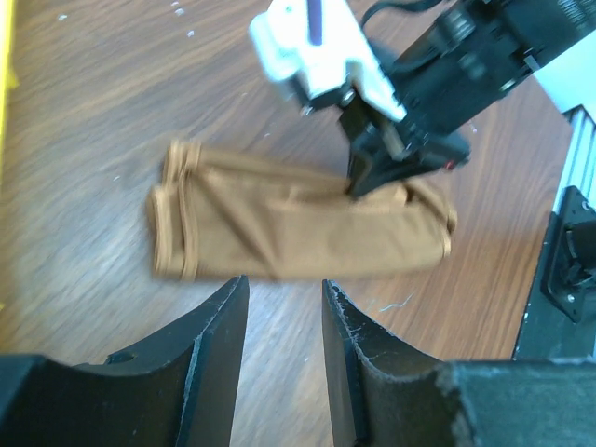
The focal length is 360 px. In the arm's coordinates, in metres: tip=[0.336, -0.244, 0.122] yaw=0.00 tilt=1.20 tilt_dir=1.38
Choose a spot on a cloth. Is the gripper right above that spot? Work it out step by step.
Cloth: pixel (230, 213)
Where the gripper would land: (216, 308)
Offset right in the image ≈ 0.004 m
Offset up in the image ≈ 0.065 m
Image right, in the arm's axes = (cos(yaw), sin(yaw)) = (cos(0.00), sin(0.00)) = (1.000, 0.000)
Image up, in the arm's axes = (-sin(yaw), cos(yaw)) = (0.000, 1.000)
Move = offset right · image right + offset up · image up = 0.004 · (1.000, 0.000) + 0.065 · (0.000, 1.000) = (0.004, 0.065) m
New position = tip + move = (0.336, -0.244) + (0.004, 0.065) = (0.340, -0.179) m
Length of the move = √(0.004² + 0.065²) = 0.065 m
Lined up (within 0.02 m)? 0.065 ≥ 0.02, so no
